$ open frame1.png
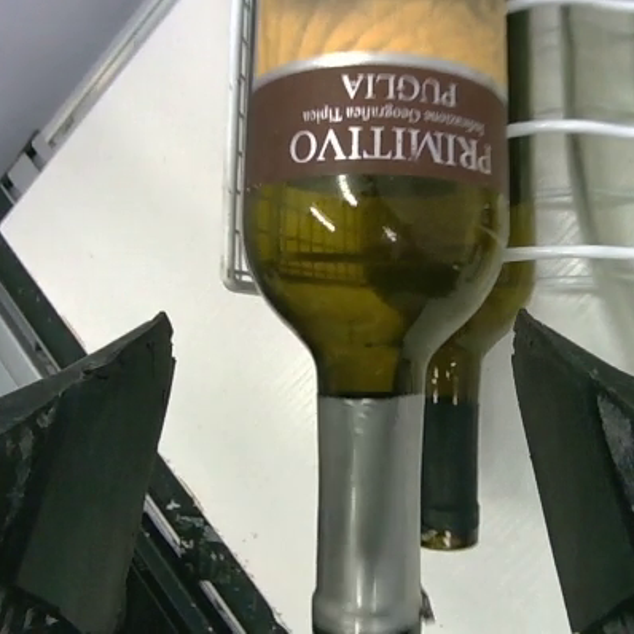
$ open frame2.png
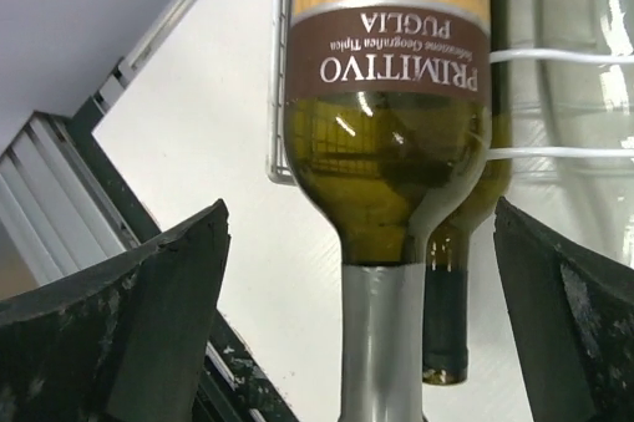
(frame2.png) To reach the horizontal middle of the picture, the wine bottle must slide left.
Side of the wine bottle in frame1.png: right.
